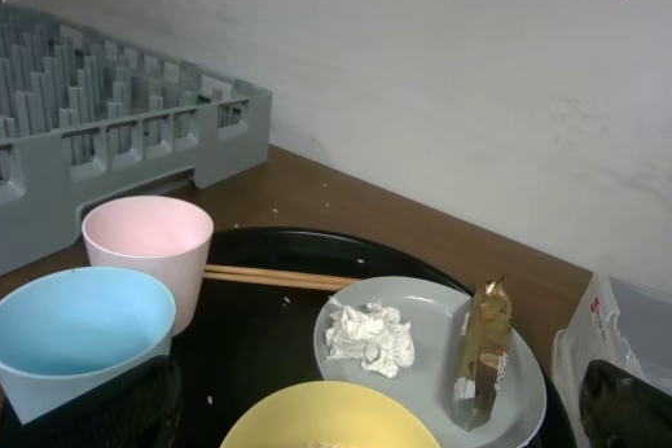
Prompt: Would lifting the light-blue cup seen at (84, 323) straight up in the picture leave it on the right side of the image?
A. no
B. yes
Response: A.

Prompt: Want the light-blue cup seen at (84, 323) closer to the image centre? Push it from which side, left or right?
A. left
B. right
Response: A.

